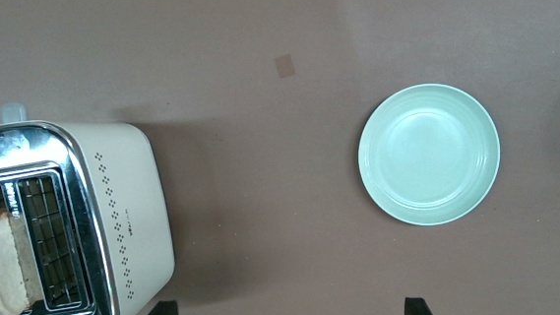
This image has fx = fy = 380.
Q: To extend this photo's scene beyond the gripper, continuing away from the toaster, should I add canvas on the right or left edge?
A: right
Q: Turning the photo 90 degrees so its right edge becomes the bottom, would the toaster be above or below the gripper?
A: above
